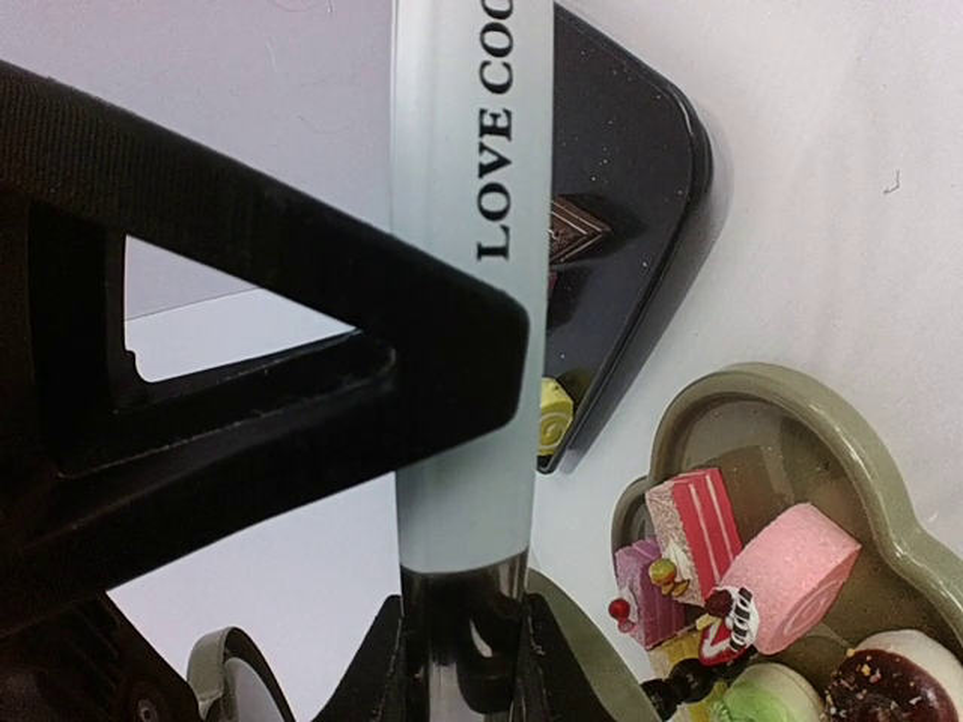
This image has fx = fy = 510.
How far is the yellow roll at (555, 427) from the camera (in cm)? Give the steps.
Real size ≈ 6.2 cm
Edges: (554, 455), (558, 381)
Size in pixels = √((558 - 554)² + (455 - 381)²) = 74 px
Depth = focal length · real size / size in pixels = 510 · 6.2 / 74 = 42.7 cm
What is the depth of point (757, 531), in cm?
21.1
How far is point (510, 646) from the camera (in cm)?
7.2
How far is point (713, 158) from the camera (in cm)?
19.9
